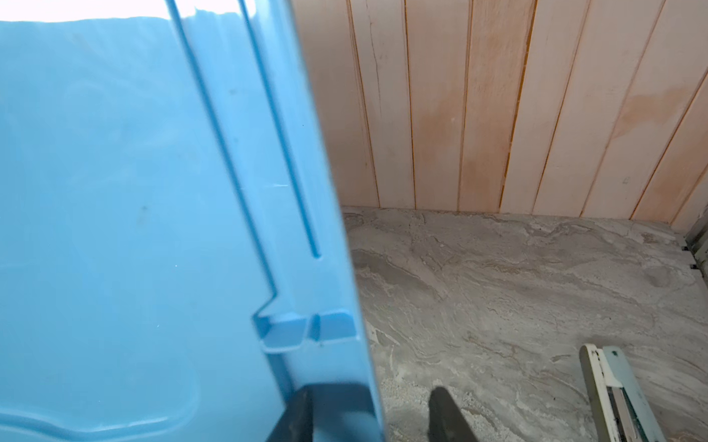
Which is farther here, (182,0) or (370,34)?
(370,34)

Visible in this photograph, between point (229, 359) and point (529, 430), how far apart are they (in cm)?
37.8

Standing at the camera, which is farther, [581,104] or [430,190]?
[430,190]

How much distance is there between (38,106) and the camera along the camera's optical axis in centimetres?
7.9

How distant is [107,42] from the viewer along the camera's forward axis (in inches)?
2.82

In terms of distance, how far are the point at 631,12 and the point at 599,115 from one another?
110mm

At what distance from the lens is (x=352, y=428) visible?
3.83 inches

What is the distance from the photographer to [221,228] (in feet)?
0.29

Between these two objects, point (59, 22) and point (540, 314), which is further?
point (540, 314)

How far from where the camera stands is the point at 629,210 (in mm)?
482

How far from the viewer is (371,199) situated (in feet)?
1.97

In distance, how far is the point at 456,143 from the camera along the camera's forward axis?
1.579 ft

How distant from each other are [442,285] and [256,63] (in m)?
0.46

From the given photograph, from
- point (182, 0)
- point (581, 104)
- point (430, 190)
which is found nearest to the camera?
point (182, 0)

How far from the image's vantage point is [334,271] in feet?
0.28

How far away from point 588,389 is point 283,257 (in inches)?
16.49

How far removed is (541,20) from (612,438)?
405mm

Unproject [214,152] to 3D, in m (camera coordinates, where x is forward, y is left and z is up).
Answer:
(0.080, 0.032, 0.015)

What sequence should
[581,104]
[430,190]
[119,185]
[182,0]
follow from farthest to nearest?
[430,190] > [581,104] > [119,185] > [182,0]

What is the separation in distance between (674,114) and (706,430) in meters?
0.32

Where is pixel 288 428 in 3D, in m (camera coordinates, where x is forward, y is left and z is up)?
(0.076, 0.014, -0.043)

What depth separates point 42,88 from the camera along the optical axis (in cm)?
7.7

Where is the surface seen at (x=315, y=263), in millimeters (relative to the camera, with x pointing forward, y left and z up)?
(87, 10, -10)
